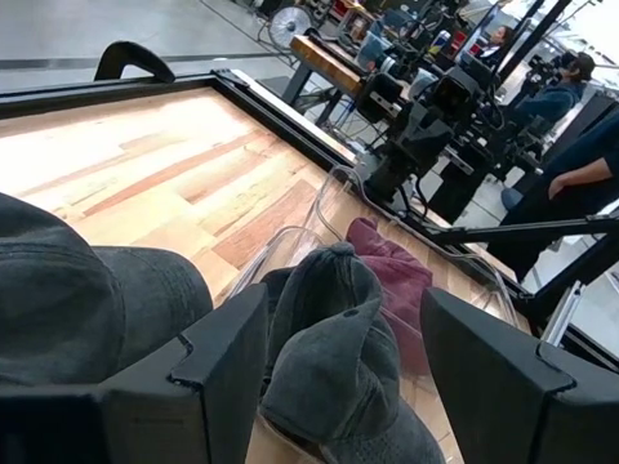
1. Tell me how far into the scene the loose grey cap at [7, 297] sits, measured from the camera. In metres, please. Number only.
0.240
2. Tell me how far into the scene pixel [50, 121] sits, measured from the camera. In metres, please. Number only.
0.481
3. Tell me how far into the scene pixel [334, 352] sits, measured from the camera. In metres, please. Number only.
0.239
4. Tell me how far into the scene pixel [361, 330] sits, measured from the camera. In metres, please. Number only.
0.253
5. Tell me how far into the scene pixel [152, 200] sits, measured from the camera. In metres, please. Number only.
0.469
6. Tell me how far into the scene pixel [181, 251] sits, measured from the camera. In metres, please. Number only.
0.429
